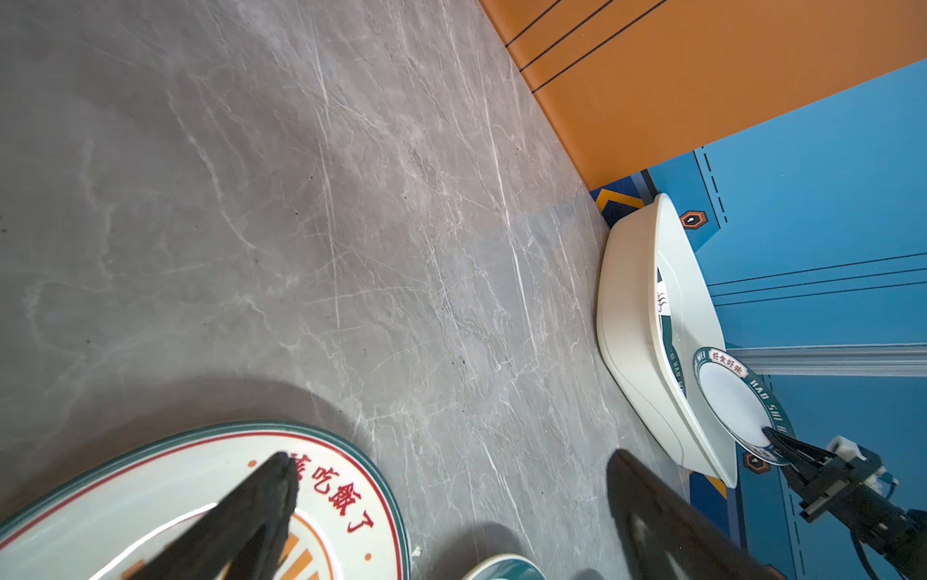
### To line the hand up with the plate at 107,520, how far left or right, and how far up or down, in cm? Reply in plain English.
13.2 cm left and 4.5 cm down, roughly.

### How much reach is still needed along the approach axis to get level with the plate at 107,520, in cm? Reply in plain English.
Something like 1.4 cm.

